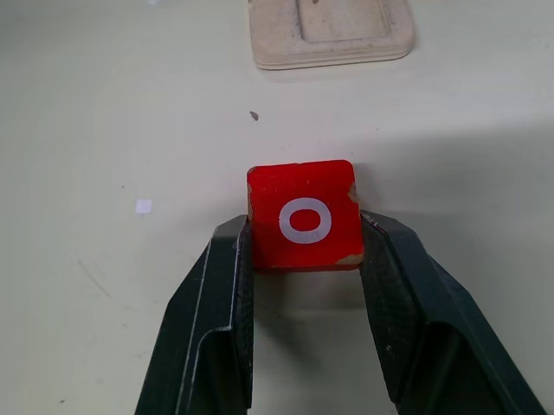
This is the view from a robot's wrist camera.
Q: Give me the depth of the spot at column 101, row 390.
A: 9.4cm
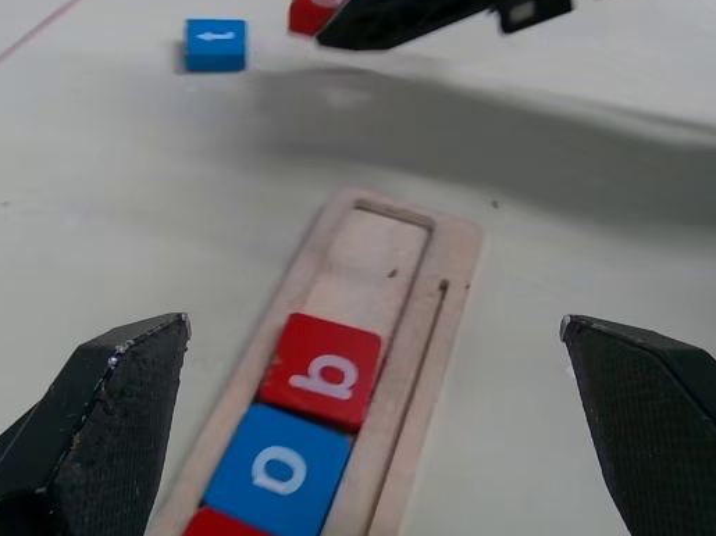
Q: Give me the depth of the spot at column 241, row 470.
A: 14.1cm
